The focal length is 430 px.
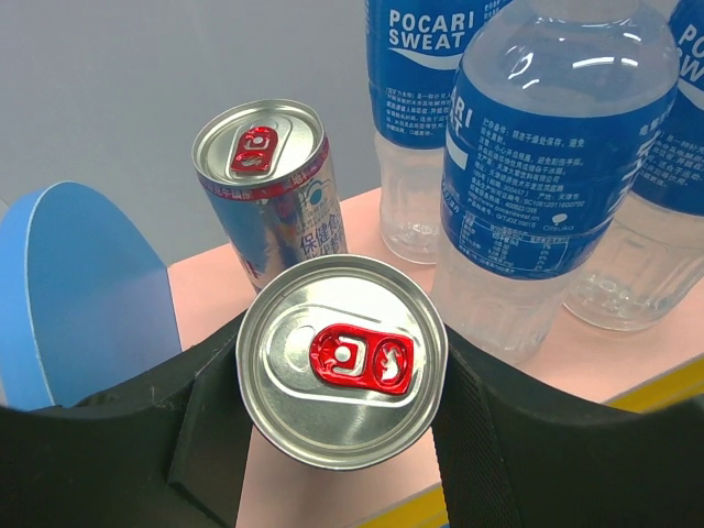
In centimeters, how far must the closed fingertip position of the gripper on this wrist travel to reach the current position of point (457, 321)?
8.5

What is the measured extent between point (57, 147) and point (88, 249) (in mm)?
514

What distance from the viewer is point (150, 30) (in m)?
0.483

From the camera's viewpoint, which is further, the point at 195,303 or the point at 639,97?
the point at 195,303

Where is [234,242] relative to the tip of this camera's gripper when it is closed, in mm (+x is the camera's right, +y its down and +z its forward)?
(-45, -29, 36)

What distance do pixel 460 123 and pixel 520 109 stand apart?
0.86 inches

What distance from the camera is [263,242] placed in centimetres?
17.5

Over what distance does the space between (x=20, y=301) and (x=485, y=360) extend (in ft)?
0.449

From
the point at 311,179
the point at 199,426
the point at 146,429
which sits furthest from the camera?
the point at 311,179

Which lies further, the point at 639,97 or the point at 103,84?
the point at 103,84

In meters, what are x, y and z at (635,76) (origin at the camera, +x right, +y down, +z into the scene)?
(0.074, -0.049, 0.108)

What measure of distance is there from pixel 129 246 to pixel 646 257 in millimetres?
265

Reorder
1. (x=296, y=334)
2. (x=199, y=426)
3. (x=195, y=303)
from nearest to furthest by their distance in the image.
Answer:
(x=199, y=426)
(x=296, y=334)
(x=195, y=303)

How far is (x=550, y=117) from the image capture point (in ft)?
0.361

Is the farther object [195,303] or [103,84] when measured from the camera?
[103,84]

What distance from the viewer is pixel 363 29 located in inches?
19.98

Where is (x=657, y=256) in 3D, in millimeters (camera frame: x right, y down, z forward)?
(142, -5, 193)

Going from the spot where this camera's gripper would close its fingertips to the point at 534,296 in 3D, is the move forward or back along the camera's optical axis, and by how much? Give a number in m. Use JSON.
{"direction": "forward", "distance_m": 0.020}

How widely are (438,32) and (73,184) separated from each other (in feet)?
0.573

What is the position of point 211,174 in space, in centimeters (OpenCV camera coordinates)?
(-4.8, -3.4, 15.8)

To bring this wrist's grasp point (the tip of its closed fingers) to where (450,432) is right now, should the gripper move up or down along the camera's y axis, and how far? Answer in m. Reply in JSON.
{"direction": "down", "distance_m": 0.021}

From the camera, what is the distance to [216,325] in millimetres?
273

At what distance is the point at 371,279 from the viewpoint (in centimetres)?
11.2

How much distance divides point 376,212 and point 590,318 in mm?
153

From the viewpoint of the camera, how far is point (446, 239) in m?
0.178

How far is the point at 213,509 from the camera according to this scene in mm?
92

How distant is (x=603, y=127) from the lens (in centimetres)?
10.8
